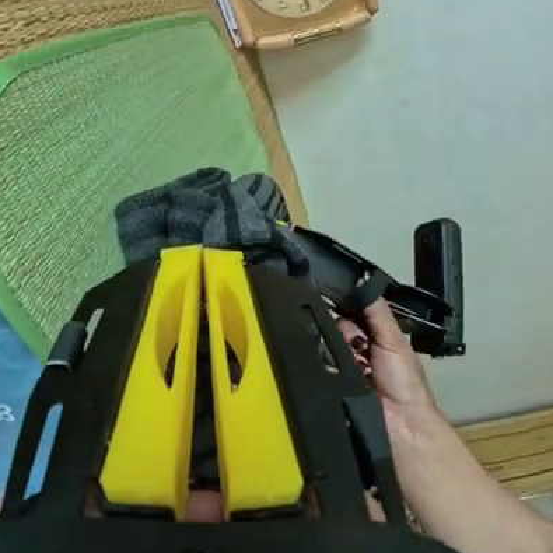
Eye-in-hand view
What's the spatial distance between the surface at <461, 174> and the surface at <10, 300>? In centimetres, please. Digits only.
127.9
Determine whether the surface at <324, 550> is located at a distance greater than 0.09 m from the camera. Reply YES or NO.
NO
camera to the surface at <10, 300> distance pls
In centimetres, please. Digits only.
17.8
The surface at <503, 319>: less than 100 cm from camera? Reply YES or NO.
NO
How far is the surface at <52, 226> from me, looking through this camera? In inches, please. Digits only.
8.7
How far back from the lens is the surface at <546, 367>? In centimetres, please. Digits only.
165.3
